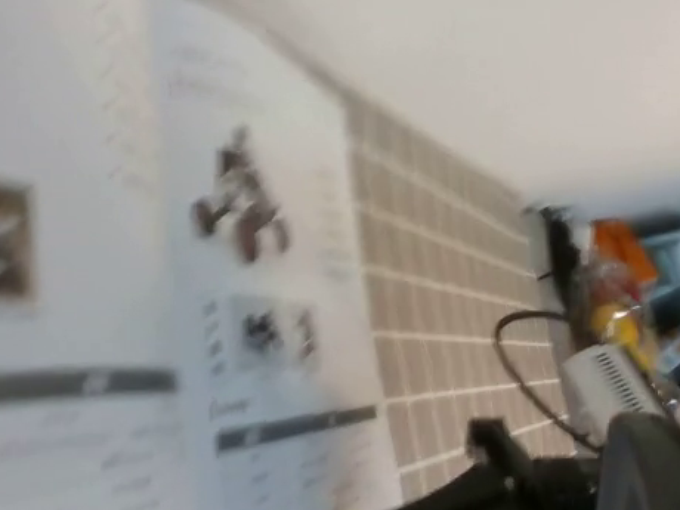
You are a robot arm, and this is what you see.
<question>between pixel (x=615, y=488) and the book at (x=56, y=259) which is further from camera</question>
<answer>the book at (x=56, y=259)</answer>
